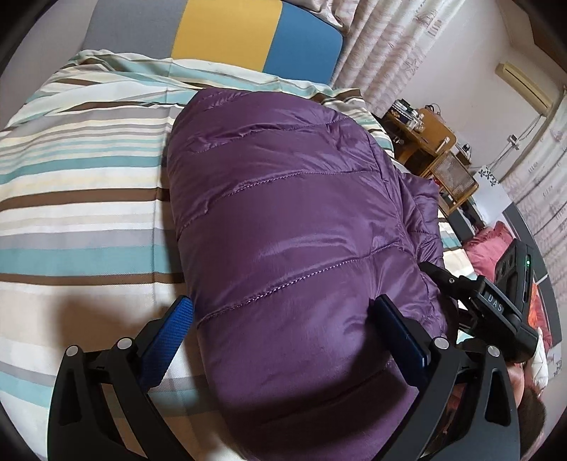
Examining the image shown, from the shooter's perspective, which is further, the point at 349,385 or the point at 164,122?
the point at 164,122

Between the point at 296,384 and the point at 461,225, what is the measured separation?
250.1cm

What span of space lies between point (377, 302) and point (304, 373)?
4.9 centimetres

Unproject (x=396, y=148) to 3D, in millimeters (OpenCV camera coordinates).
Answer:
(837, -665, 1386)

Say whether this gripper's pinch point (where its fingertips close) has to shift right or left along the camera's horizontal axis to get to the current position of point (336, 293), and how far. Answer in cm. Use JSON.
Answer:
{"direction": "right", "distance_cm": 2.5}

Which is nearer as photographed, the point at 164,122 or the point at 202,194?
the point at 202,194

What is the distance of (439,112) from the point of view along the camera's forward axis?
4.823ft

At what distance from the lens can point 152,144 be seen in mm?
209

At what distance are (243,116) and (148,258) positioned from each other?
130 mm

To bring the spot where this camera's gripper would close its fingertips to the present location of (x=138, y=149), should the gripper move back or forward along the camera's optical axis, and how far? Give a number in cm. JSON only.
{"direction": "forward", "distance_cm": 6.5}

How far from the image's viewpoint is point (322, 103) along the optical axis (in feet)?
2.519

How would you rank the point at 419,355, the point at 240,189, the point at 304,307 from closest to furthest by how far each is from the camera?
the point at 419,355 → the point at 304,307 → the point at 240,189

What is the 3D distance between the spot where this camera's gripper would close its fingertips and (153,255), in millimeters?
103

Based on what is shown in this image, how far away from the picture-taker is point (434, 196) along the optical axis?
0.714 feet

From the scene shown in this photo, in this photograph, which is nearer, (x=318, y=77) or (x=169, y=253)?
(x=169, y=253)

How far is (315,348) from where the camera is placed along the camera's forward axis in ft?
0.276

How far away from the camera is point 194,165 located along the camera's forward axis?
0.454 ft

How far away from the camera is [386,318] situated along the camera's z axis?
0.089m

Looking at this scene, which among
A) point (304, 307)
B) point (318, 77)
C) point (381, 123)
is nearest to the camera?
point (304, 307)

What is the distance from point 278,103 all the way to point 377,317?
0.168m

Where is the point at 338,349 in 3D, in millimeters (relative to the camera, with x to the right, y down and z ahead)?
(24, 49, 85)

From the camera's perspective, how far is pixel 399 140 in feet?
4.538

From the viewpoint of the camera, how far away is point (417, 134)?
4.376ft

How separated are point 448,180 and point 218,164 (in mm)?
1910

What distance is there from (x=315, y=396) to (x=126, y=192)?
215 mm

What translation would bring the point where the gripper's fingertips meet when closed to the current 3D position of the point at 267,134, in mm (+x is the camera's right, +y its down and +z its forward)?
(-11, -106, 9)

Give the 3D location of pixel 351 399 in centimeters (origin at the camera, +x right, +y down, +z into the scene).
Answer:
(3.0, 7.2, 7.5)
